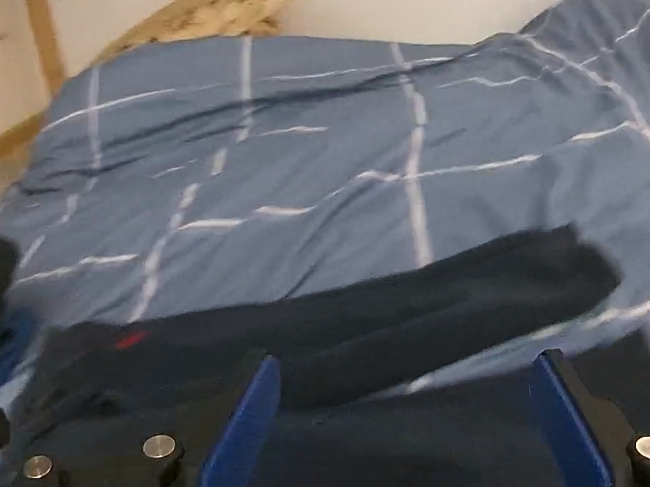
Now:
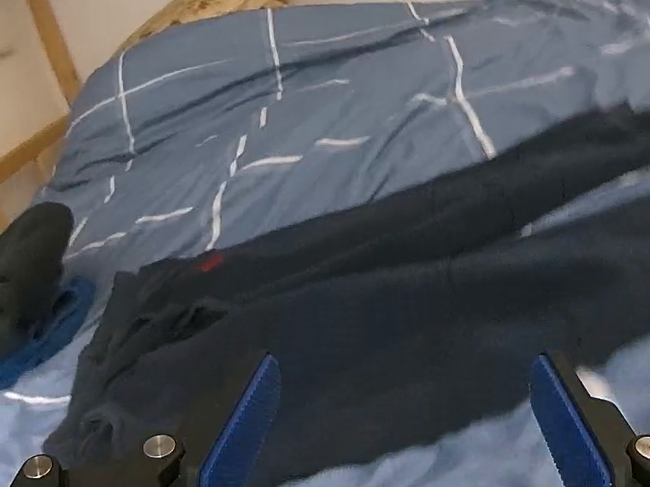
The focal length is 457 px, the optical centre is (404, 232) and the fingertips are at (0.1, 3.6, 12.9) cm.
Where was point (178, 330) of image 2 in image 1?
[92, 410]
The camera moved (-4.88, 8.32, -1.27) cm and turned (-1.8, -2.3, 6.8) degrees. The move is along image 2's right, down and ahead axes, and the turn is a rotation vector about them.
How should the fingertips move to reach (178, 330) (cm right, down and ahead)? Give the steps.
Match in image 1: (92, 410)
Lens distortion: too large to triangulate
Estimated depth ≈ 29.6 cm
Right of the camera ≈ -16.3 cm
Down from the camera ≈ 7.1 cm
From the fingertips = (right, down, depth) - fingertips = (-16.3, 7.1, 29.6) - (0.1, 3.6, 12.9) = (-16.4, 3.5, 16.7) cm
Between the fingers? no
